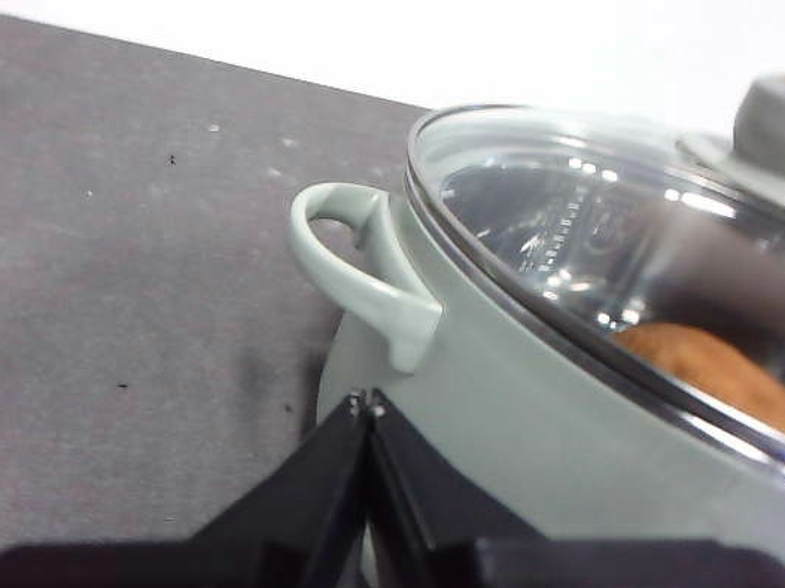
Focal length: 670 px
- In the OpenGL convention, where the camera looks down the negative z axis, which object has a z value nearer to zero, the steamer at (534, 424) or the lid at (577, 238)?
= the steamer
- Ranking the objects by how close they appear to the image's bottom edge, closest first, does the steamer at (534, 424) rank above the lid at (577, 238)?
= yes
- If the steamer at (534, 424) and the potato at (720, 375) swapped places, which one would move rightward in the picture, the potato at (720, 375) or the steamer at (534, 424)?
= the steamer
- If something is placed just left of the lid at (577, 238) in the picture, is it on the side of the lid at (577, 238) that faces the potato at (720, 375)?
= no
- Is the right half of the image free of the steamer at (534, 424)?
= no
